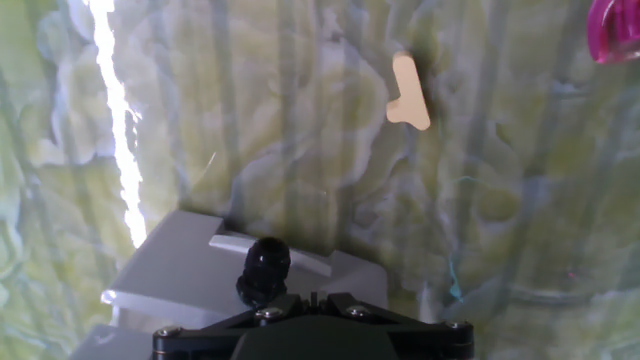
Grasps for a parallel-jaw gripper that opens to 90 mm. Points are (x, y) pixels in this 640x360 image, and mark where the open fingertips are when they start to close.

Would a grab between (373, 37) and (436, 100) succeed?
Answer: No

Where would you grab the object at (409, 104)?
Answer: [[359, 61], [456, 126]]

